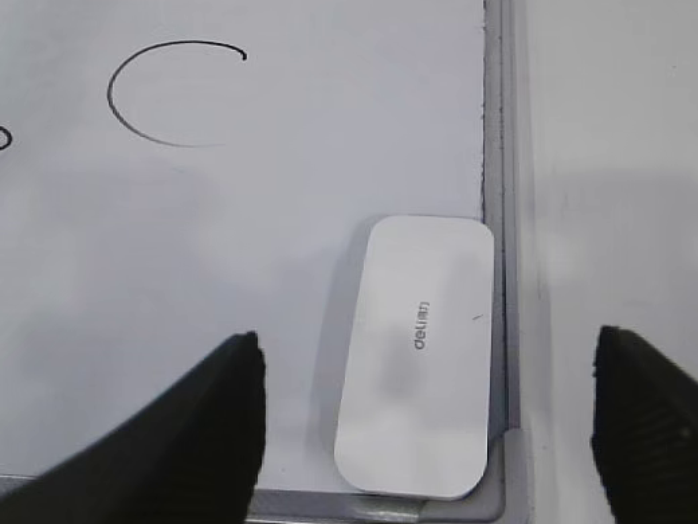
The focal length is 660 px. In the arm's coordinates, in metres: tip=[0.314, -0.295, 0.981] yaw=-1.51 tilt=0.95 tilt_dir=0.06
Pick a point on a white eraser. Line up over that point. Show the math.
White eraser: at (418, 354)
Going straight down, the gripper lands at: (420, 502)
Offset right in the image: about 0.000 m
Offset up in the image: about 0.058 m
Image right, in the arm's axes = (cos(yaw), sin(yaw)) = (cos(-1.51), sin(-1.51)) = (0.061, -0.998)
Image up, in the arm's axes = (-sin(yaw), cos(yaw)) = (0.998, 0.061)
Move = offset right * image right + offset up * image up = 0.000 * (0.061, -0.998) + 0.058 * (0.998, 0.061) = (0.058, 0.004) m
New position = tip + move = (0.314, -0.295) + (0.058, 0.004) = (0.372, -0.291) m
Distance to move = sqrt(0.058^2 + 0.004^2) = 0.058 m
Lined up before the move (within 0.02 m)? 0.058 >= 0.02, so no
